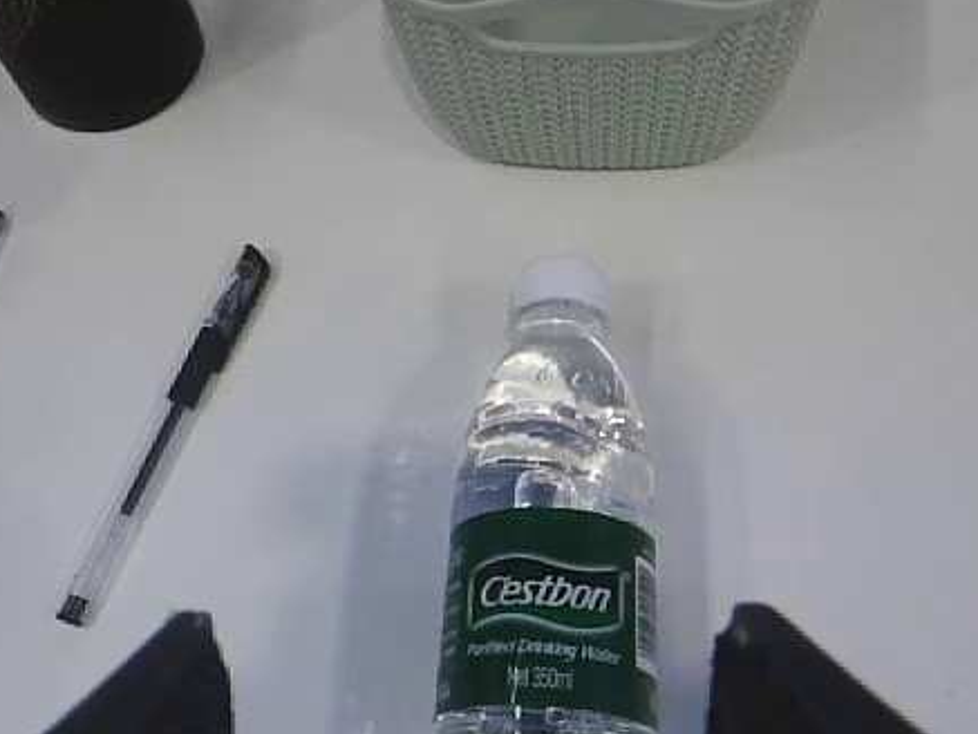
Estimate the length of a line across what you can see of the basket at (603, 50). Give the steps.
True size ≈ 13.3 cm
Edge pixels: (395, 42), (802, 42)
Size in pixels = 802 - 395 = 407 px
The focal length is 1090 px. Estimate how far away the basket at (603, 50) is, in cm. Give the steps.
Depth = focal length × true size / size in pixels = 1090 × 13.3 / 407 = 35.6 cm
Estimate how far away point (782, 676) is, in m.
0.098
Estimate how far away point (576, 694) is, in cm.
27.6
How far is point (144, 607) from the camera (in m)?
0.360
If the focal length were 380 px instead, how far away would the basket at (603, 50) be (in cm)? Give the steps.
Depth = focal length × true size / size in pixels = 380 × 13.3 / 407 = 12.4 cm
